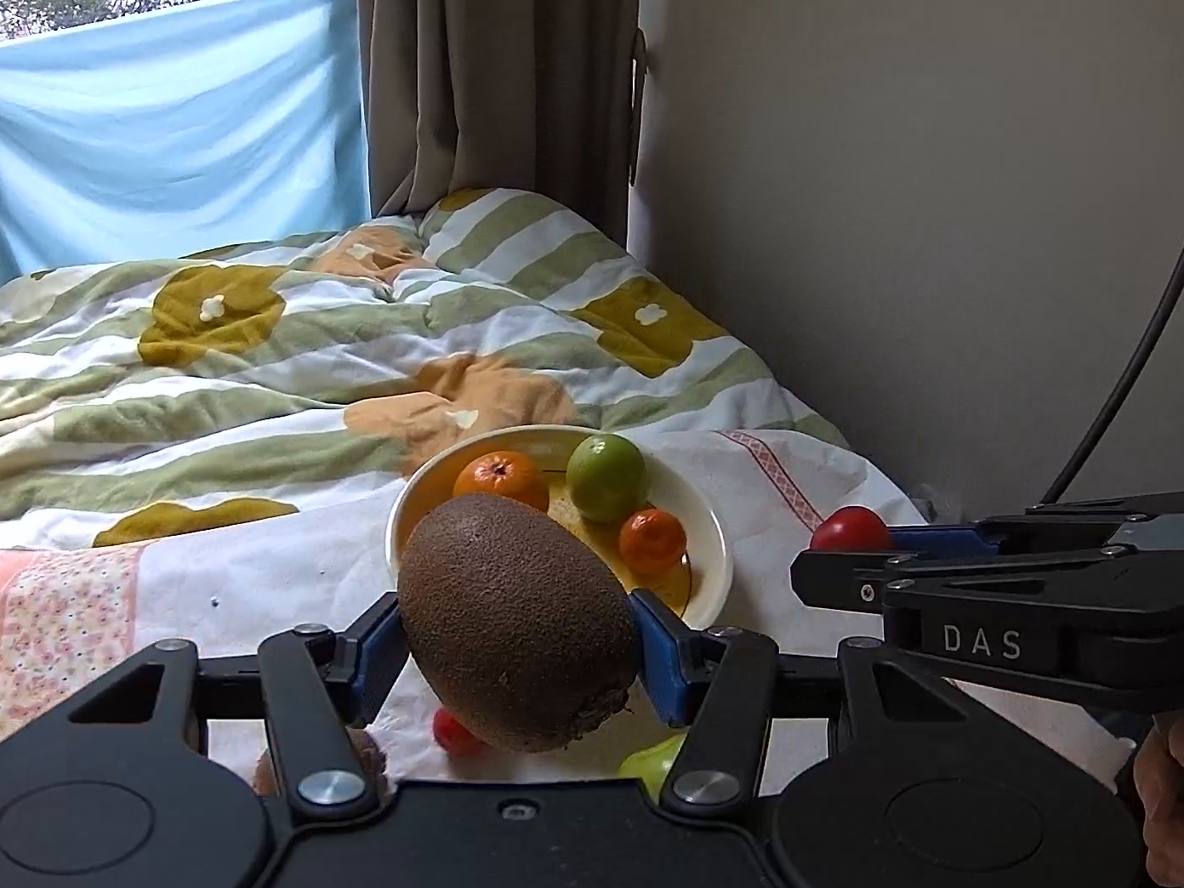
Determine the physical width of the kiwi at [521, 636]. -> Around 45mm across.
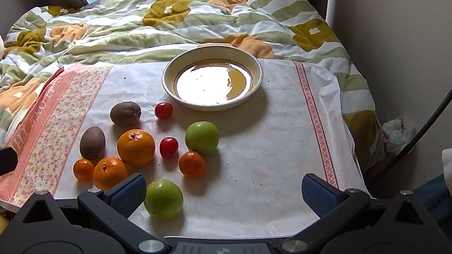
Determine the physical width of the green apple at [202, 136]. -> Around 52mm across.
